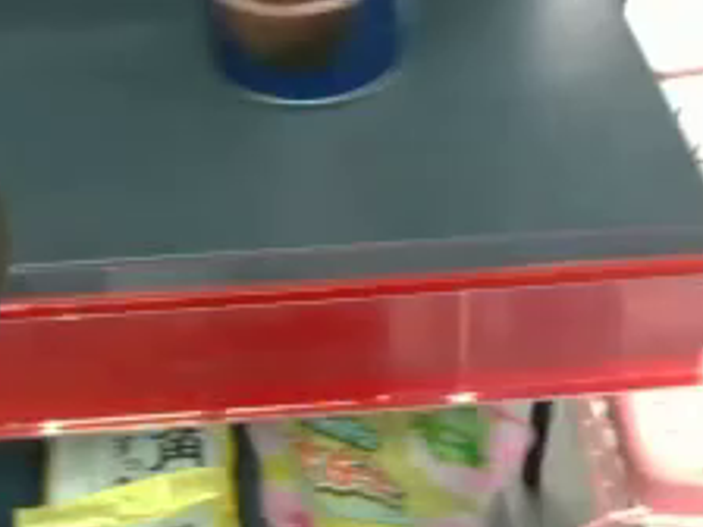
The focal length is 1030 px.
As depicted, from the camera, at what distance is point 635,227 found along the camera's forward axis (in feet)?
0.954

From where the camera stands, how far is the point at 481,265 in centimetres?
29.3

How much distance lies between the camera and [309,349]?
1.012 feet

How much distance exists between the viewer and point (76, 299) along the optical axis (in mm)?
286

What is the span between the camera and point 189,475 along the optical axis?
21.20 inches

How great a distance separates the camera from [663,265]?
297 mm

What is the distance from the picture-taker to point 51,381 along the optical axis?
30.7cm

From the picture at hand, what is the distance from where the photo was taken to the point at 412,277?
0.962 feet

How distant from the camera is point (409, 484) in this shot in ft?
1.524

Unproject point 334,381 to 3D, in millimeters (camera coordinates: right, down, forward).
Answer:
(-6, 36, 318)

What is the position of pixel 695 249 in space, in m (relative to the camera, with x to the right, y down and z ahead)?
(0.097, -0.004, 0.294)

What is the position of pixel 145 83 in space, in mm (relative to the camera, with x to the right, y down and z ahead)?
(-66, -58, 327)
